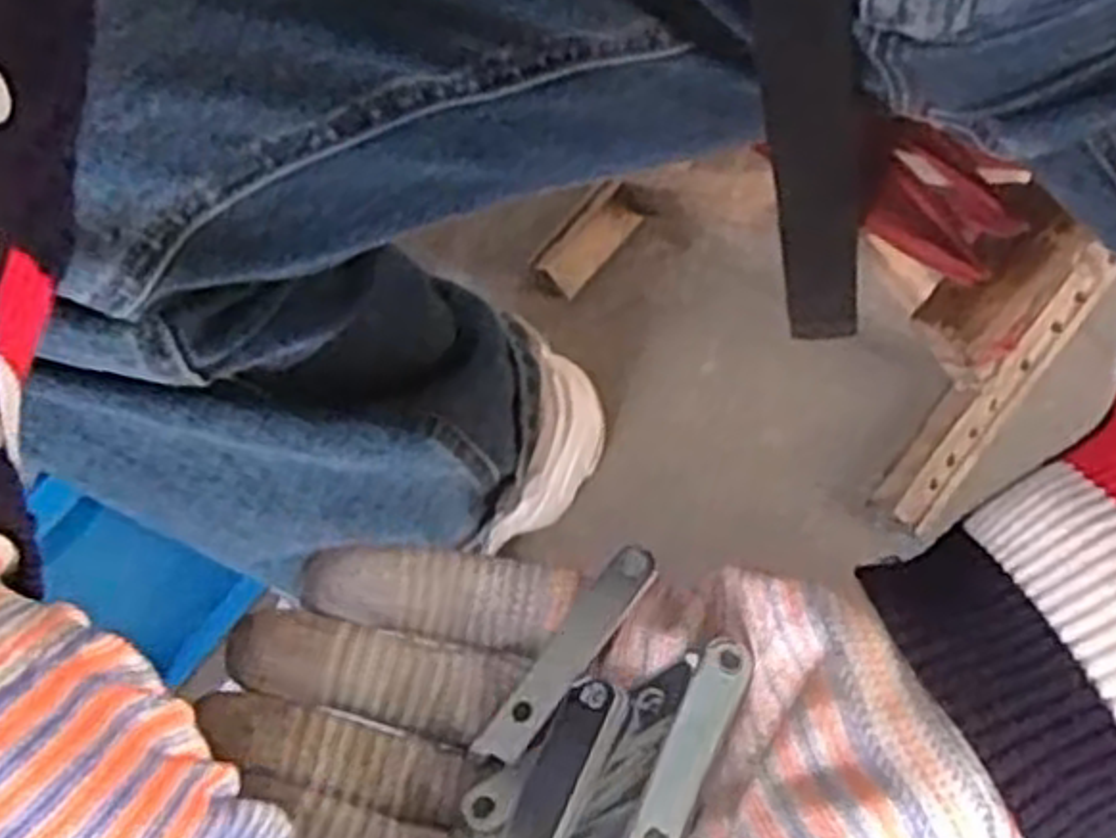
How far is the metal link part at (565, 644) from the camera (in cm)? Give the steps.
Endpoints: (642, 549), (492, 762)
Physical size: about 5.1 cm
Size in the image = sqrt((642 - 492)^2 + (762 - 549)^2) = 261 px
Focal length: about 1240 px
Distance from the camera = focal length * physical size / size in the image = 1240 * 5.1 / 261 = 24.2 cm
